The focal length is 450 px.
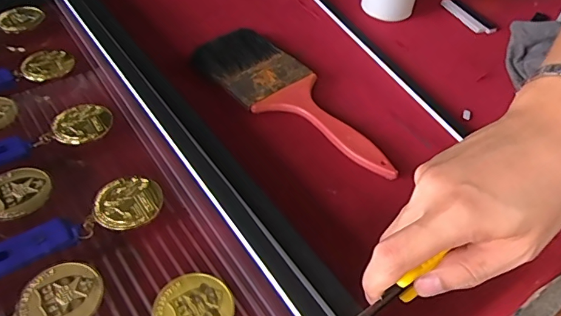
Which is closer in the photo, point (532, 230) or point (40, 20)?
point (532, 230)

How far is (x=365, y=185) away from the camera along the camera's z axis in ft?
1.27

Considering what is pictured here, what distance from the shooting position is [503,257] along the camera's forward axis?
0.800 ft

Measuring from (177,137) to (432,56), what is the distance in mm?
332

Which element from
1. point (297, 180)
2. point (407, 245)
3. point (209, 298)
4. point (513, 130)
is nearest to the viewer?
point (407, 245)

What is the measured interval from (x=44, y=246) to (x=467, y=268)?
26.8 cm

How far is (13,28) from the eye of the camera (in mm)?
490

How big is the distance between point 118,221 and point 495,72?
44.4cm

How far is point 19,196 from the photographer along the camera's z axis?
1.087ft

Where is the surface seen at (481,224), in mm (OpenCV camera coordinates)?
(103, 34, 231)

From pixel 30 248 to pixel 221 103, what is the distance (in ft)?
0.72

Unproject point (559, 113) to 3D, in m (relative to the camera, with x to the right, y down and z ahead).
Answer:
(0.156, -0.025, 0.251)

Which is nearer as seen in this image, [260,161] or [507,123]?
[507,123]

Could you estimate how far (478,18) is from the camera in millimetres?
624

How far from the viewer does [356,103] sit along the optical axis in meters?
0.47

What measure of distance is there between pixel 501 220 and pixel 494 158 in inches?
1.40

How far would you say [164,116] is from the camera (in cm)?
44.0

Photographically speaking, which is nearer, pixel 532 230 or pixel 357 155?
pixel 532 230

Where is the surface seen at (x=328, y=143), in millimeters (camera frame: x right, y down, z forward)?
(45, -13, 419)

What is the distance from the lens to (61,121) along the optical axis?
0.39 m

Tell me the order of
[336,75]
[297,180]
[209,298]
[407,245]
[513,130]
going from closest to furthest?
[407,245], [513,130], [209,298], [297,180], [336,75]

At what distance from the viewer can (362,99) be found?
1.561 feet

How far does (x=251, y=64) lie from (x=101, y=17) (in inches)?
7.36
